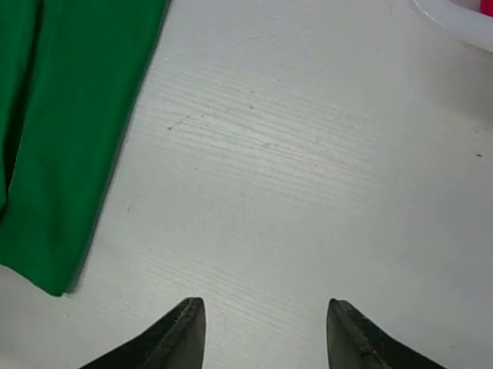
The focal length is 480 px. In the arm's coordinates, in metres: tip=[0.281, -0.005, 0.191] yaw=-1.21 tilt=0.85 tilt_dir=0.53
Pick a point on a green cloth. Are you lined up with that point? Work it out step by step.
Green cloth: pixel (23, 49)
Spot straight below the gripper: (320, 266)
Offset right in the image ≈ -0.232 m
Offset up in the image ≈ 0.171 m
Image right, in the arm's axes = (cos(yaw), sin(yaw)) = (cos(-1.21), sin(-1.21)) = (0.353, -0.936)
Image up, in the arm's axes = (-sin(yaw), cos(yaw)) = (0.936, 0.353)
Move = offset right · image right + offset up · image up = -0.232 · (0.353, -0.936) + 0.171 · (0.936, 0.353) = (0.078, 0.278) m
New position = tip + move = (0.281, -0.005) + (0.078, 0.278) = (0.359, 0.273) m
Distance to move = √(0.078² + 0.278²) = 0.289 m
Lined up (within 0.02 m)? 0.289 ≥ 0.02, so no
